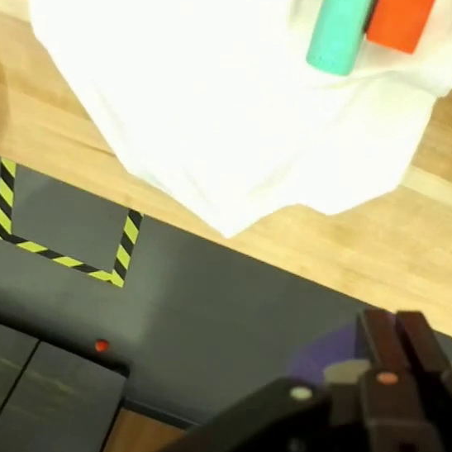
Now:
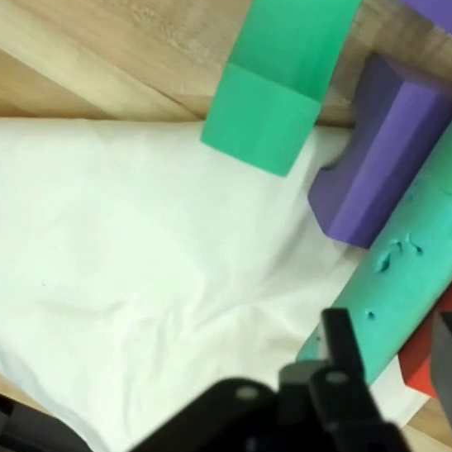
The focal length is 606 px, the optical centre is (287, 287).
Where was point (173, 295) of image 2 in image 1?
[229, 57]
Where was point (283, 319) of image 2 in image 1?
[305, 67]
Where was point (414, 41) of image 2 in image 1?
out of view
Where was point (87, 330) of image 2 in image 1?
[177, 93]
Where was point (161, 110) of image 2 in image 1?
out of view
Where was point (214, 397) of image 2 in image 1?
on the gripper
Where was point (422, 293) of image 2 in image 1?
out of view
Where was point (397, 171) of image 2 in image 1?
out of view
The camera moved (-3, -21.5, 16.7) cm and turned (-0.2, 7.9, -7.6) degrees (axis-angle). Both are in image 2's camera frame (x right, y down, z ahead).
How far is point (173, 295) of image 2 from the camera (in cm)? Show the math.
In image 1: (229, 57)
Lens distortion: small
Corrected for the turn = (229, 57) rotated by (0.2, -7.9, 7.6) degrees = (175, 39)
Disparity in y = 39 - 295 = -256 px
Pixels from centre = 39 - 287 = -248 px
Depth = (focal length * move down - pixels from centre * move ahead) / disparity = (606 * (-21.5) - (-248) * 16.7) / (-256) = (-13029 - (-4141.6)) / (-256) = -8887.4 / (-256) = 34.7 cm
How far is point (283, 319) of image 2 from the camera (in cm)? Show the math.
In image 1: (305, 67)
Lens distortion: small
Corrected for the turn = (305, 67) rotated by (0.2, -7.9, 7.6) degrees = (251, 63)
Disparity in y = 63 - 319 = -256 px
Pixels from centre = 63 - 287 = -224 px
Depth = (focal length * move down - pixels from centre * move ahead) / disparity = (606 * (-21.5) - (-224) * 16.7) / (-256) = (-13029 - (-3740.8)) / (-256) = -9288.2 / (-256) = 36.3 cm
